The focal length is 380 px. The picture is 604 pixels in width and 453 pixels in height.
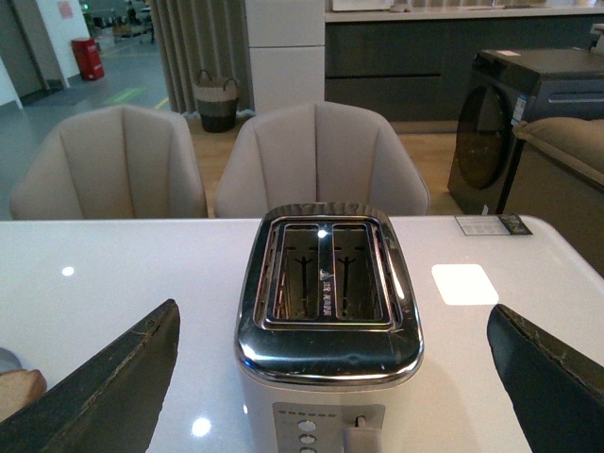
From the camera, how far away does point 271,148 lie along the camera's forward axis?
88.8 centimetres

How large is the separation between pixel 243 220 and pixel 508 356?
73.6 centimetres

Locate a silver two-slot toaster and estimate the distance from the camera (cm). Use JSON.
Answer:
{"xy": [329, 312], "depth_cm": 30.5}

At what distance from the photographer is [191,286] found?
619 millimetres

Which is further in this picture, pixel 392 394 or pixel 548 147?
pixel 548 147

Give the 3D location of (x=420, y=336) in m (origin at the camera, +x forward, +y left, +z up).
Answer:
(0.287, -0.091, -0.081)

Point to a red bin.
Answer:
(88, 58)

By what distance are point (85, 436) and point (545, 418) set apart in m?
0.09

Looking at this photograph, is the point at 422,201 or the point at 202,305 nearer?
the point at 202,305

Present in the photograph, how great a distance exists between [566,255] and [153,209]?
92.9 centimetres

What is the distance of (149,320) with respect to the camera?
0.09 m

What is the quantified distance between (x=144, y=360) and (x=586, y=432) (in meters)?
0.09

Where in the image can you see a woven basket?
(218, 99)

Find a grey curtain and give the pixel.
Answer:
(193, 39)

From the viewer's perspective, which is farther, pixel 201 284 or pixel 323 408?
pixel 201 284

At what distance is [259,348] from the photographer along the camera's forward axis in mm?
274

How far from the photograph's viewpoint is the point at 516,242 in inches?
28.16

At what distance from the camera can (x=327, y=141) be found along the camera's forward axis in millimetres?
908

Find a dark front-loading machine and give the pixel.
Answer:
(486, 137)

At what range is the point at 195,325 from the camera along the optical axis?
545mm

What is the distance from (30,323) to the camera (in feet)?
1.80

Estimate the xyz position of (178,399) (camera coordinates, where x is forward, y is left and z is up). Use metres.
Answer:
(0.446, 0.147, -0.202)
